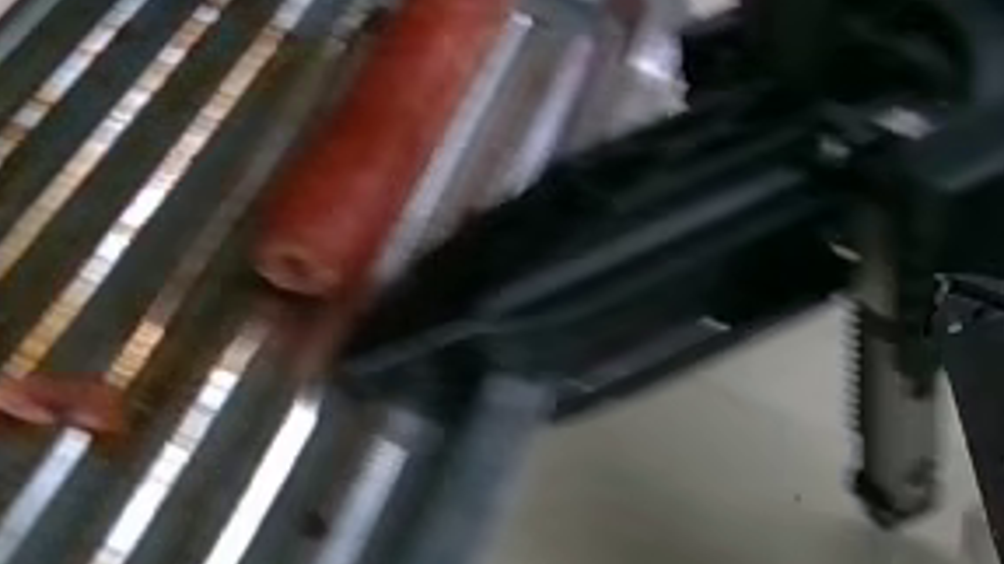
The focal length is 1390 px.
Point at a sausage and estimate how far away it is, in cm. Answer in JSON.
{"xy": [337, 201], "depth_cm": 19.6}
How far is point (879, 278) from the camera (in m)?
0.18
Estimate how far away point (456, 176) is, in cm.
21.6
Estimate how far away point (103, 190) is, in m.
0.22
